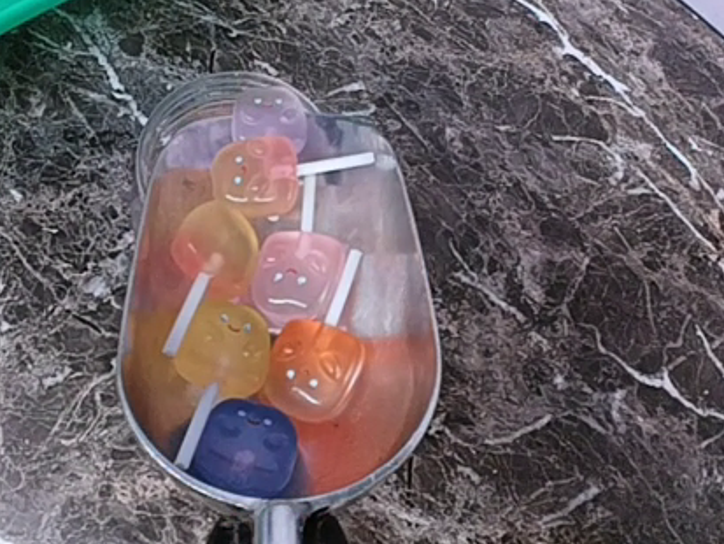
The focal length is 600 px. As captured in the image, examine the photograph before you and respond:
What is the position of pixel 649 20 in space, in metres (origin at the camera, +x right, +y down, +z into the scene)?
(0.240, -0.196, 0.422)

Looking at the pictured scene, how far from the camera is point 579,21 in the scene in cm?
40.0

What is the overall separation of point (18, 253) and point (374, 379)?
24.2 centimetres

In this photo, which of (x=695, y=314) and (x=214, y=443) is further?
(x=695, y=314)

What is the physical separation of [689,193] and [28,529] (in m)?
0.449

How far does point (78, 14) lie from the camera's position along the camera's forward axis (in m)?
0.311

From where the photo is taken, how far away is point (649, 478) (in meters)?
0.319

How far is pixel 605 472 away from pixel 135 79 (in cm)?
34.7

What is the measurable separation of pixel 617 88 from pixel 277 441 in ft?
1.273

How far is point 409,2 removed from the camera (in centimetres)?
36.6

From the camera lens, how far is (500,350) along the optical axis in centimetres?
31.6

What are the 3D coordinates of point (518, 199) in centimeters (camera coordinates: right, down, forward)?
(9.2, -4.1, 34.4)

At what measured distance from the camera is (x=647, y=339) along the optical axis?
1.119 ft

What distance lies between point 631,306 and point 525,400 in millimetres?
96

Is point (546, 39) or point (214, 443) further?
point (546, 39)

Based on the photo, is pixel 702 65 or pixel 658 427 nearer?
pixel 658 427

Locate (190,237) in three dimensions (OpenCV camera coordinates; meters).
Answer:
(-0.033, -0.007, 0.112)

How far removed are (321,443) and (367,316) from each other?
26 mm

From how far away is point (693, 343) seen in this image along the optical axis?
1.147 feet

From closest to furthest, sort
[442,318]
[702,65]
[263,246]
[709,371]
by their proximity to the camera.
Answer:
[263,246]
[442,318]
[709,371]
[702,65]

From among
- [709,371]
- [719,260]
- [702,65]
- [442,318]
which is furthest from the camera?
[702,65]

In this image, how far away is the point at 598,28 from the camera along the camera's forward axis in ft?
1.323

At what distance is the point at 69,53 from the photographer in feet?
0.994
